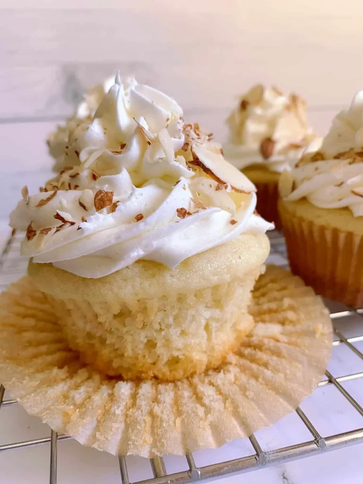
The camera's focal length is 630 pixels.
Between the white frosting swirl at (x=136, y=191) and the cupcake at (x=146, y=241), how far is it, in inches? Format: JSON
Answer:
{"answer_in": 0.6}
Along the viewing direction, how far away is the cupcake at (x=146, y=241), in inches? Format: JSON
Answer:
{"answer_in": 6.3}
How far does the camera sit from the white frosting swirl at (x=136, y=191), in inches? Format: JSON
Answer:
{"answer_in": 6.5}
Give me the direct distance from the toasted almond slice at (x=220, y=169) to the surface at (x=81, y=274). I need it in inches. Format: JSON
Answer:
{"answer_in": 2.0}
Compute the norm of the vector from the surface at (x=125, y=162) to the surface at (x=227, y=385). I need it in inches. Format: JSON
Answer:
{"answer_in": 2.6}
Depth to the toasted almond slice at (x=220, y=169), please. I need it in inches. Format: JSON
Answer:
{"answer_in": 7.2}
